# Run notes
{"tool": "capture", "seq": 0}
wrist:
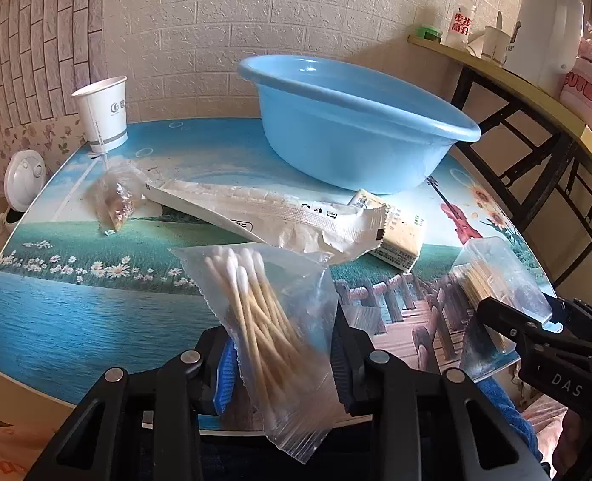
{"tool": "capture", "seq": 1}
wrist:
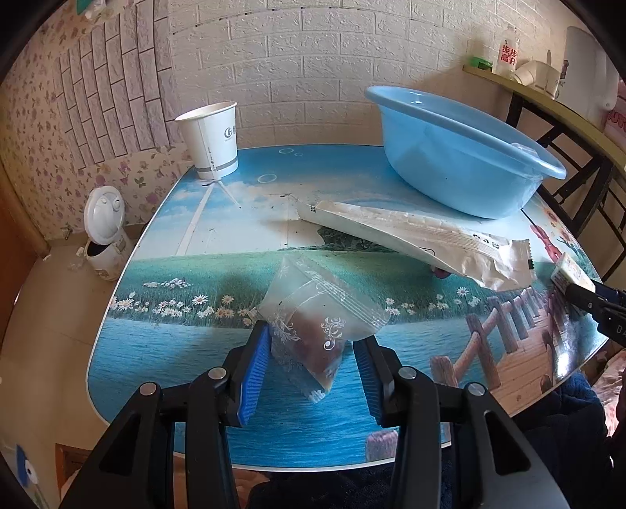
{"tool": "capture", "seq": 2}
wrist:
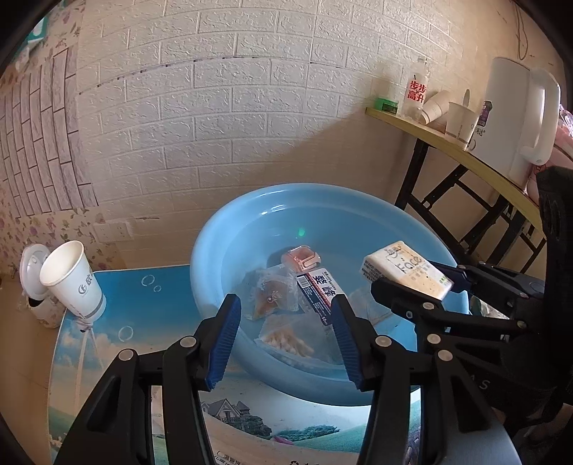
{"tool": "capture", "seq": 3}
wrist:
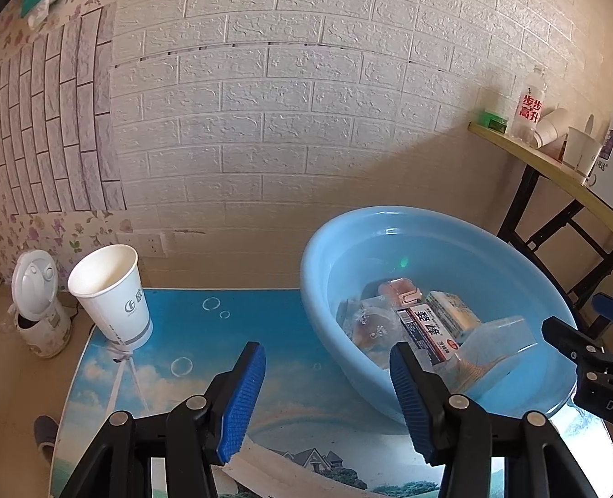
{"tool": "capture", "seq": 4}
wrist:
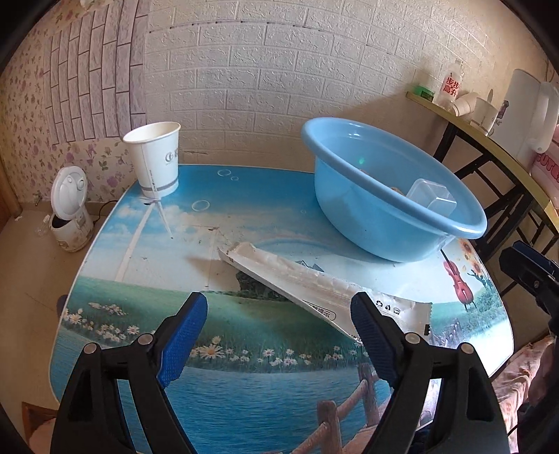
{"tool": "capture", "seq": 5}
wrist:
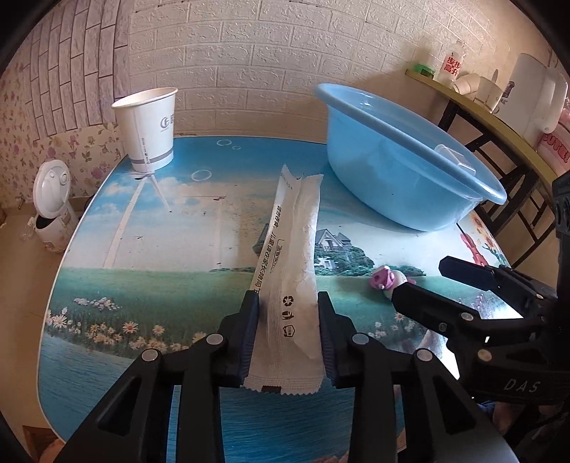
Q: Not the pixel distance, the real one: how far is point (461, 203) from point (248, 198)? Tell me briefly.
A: The 3D distance between point (461, 203) and point (248, 198) comes to 193 millimetres.
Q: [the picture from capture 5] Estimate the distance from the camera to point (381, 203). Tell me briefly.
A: The depth of point (381, 203) is 189 millimetres.
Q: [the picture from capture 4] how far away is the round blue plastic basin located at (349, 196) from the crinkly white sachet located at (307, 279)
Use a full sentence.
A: Taking depth into account, the crinkly white sachet located at (307, 279) and the round blue plastic basin located at (349, 196) are 83 millimetres apart.
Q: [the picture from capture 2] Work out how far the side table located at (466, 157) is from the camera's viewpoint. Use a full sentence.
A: The distance between the camera and the side table located at (466, 157) comes out to 261 millimetres.
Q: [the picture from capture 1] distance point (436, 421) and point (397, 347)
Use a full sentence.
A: A straight line from point (436, 421) to point (397, 347) would be 75 millimetres long.
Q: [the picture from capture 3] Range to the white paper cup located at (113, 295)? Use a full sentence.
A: The camera sees the white paper cup located at (113, 295) at a depth of 182 millimetres.
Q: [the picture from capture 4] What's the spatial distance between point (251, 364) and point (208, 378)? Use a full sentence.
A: Point (208, 378) lies at a distance from point (251, 364) of about 33 millimetres.
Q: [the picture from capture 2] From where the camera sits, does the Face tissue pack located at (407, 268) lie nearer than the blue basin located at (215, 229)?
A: yes
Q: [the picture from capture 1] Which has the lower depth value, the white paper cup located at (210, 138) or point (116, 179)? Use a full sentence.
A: Of the white paper cup located at (210, 138) and point (116, 179), the shallower in depth is the white paper cup located at (210, 138).
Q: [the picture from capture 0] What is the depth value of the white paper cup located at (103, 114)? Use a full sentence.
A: The range from the camera to the white paper cup located at (103, 114) is 209 millimetres.
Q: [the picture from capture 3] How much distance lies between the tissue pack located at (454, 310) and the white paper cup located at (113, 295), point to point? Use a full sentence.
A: Taking depth into account, the tissue pack located at (454, 310) and the white paper cup located at (113, 295) are 316 millimetres apart.
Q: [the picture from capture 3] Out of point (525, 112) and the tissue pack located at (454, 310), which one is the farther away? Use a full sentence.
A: Measured from the camera, the farther of point (525, 112) and the tissue pack located at (454, 310) is point (525, 112).
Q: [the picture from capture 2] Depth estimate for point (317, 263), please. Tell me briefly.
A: The camera sees point (317, 263) at a depth of 263 millimetres.
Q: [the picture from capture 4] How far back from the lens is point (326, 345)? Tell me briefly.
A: Point (326, 345) lies at roughly 148 millimetres from the camera.
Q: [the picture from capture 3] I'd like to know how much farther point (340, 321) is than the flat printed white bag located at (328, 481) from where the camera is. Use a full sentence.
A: Point (340, 321) is more remote from the camera than the flat printed white bag located at (328, 481) by 123 millimetres.
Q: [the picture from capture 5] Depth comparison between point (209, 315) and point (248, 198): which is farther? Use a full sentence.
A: Measured from the camera, the farther of point (209, 315) and point (248, 198) is point (248, 198).
